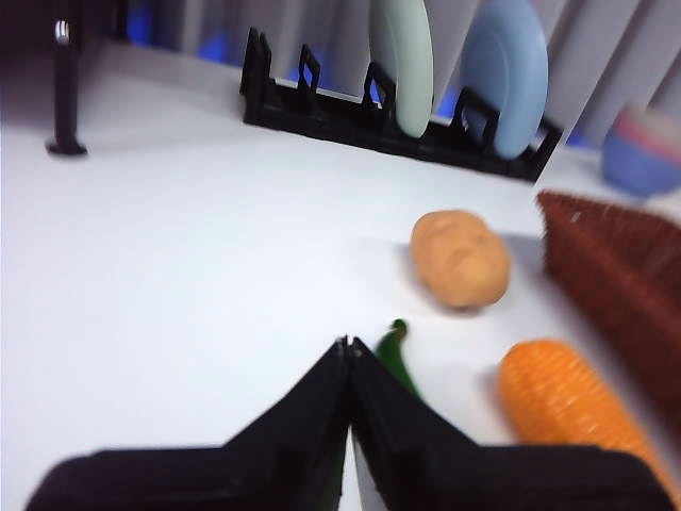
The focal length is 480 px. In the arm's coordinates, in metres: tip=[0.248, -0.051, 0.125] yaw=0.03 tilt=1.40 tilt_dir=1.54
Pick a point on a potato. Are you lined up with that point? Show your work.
Potato: pixel (460, 259)
Going straight down, the gripper lands: below the picture
Error right in the picture ≈ 0.095 m
Error up in the picture ≈ 0.175 m
Picture right, in the arm's axes = (cos(yaw), sin(yaw)) = (cos(0.03), sin(0.03)) = (1.000, 0.030)
Picture up, in the arm's axes = (-sin(yaw), cos(yaw)) = (-0.030, 1.000)
Move = error right · picture right + error up · picture up = 0.095 · (1.000, 0.030) + 0.175 · (-0.030, 1.000) = (0.090, 0.178) m
New position = tip + move = (0.248, -0.051) + (0.090, 0.178) = (0.338, 0.127) m
Distance to move = √(0.090² + 0.178²) = 0.199 m
Lined up (within 0.02 m)? 0.199 ≥ 0.02, so no
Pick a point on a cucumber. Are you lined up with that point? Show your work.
Cucumber: pixel (396, 357)
Going straight down, the gripper lands: below the picture
Error right in the picture ≈ 0.059 m
Error up in the picture ≈ 0.110 m
Picture right, in the arm's axes = (cos(yaw), sin(yaw)) = (cos(0.03), sin(0.03)) = (1.000, 0.030)
Picture up, in the arm's axes = (-sin(yaw), cos(yaw)) = (-0.030, 1.000)
Move = error right · picture right + error up · picture up = 0.059 · (1.000, 0.030) + 0.110 · (-0.030, 1.000) = (0.056, 0.112) m
New position = tip + move = (0.248, -0.051) + (0.056, 0.112) = (0.304, 0.061) m
Distance to move = √(0.056² + 0.112²) = 0.125 m
Lined up (within 0.02 m)? 0.125 ≥ 0.02, so no
